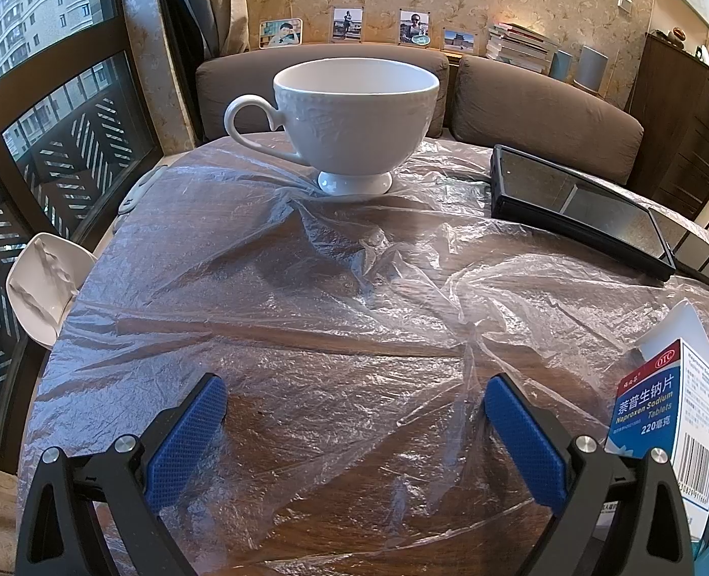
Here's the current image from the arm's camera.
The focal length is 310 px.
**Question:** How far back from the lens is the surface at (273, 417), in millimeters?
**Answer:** 103

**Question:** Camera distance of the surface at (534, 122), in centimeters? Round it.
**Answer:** 90

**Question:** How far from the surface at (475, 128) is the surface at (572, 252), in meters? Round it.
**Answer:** 1.04

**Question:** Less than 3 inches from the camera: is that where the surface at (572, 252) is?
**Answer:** No

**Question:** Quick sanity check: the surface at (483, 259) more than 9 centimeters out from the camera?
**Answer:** Yes

